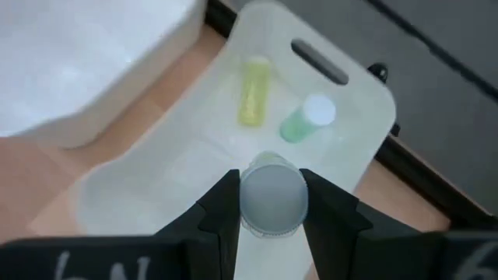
<question>If I tell someone to run a cable straight from the camera to one object, which needs more cable, the yellow bottle at x=251, y=111 or the round cap at x=274, y=189?</question>
<answer>the yellow bottle</answer>
<question>Comparing closeness to the camera, which of these claims is accurate: the round cap at x=274, y=189 is nearer or the yellow bottle at x=251, y=111 is nearer?</question>
<answer>the round cap is nearer</answer>
